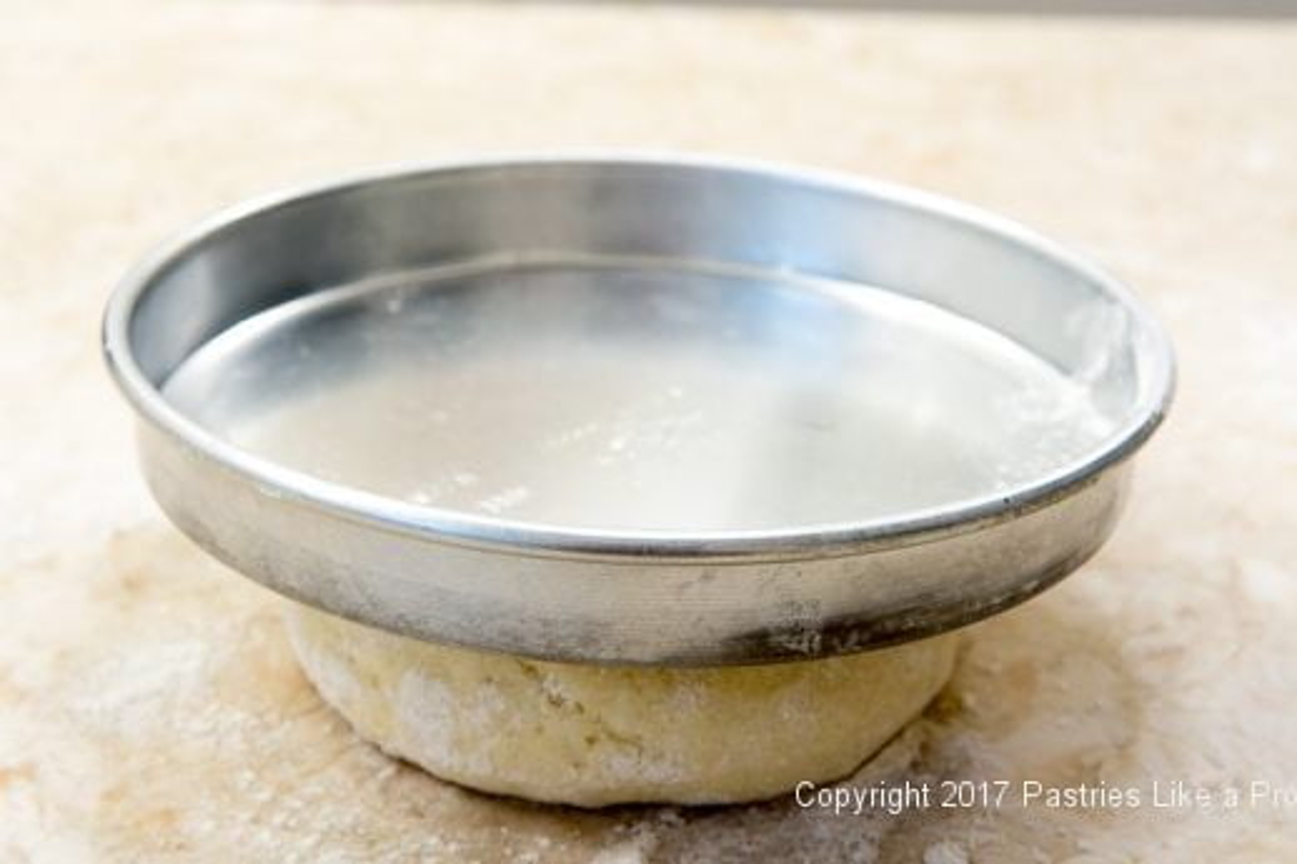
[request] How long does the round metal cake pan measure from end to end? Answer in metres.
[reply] 0.242 metres
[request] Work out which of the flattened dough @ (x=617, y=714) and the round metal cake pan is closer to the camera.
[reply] The flattened dough
